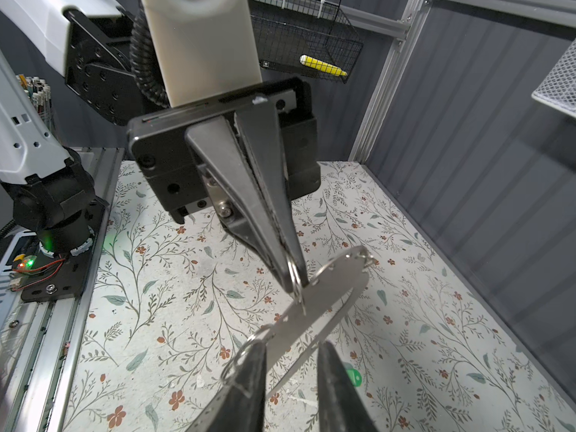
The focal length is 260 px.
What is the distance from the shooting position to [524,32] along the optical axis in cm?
46.7

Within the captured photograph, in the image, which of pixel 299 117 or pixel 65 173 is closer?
pixel 299 117

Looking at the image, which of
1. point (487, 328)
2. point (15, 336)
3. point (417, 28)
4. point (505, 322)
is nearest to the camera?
point (15, 336)

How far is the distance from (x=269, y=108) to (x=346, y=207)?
58.8 cm

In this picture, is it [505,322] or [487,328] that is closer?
[487,328]

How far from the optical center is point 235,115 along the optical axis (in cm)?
12.6

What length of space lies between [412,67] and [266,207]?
806mm

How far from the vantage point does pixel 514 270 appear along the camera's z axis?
51.5 centimetres

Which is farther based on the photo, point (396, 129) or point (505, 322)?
point (396, 129)

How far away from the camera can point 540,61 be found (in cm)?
45.0

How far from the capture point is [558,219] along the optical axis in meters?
0.444

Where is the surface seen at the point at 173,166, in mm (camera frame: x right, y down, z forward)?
(-59, -24, 133)

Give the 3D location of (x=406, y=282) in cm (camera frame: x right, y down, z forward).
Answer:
(25.2, 13.1, 54.1)

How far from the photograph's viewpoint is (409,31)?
2.241ft

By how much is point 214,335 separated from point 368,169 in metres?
0.702

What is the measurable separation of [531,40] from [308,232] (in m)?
0.549

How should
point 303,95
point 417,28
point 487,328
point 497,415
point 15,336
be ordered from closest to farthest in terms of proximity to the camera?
point 303,95
point 15,336
point 497,415
point 487,328
point 417,28

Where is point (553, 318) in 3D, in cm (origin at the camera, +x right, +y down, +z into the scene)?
(48.8, 17.5, 46.3)

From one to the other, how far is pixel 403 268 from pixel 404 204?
0.274 metres

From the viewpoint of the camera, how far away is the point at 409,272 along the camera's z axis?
56.1 cm

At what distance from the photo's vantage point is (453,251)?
25.03 inches

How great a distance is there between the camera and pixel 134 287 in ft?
1.373

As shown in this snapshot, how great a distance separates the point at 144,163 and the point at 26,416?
1.177ft
